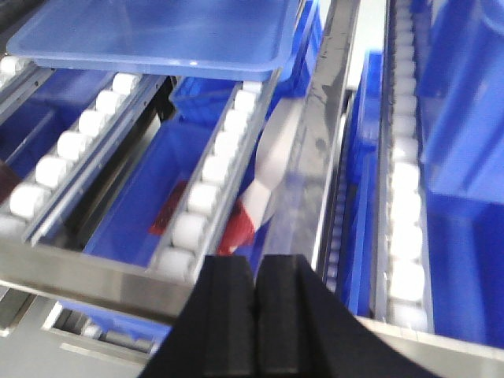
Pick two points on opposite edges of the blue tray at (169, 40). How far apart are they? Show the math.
Real span ≈ 33.7 cm
Opposite edges: (10, 40), (291, 40)
Span in pixels = 291 − 10 = 281 px
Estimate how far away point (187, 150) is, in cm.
101.5
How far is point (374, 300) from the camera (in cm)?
30.6
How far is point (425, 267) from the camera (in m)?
0.30
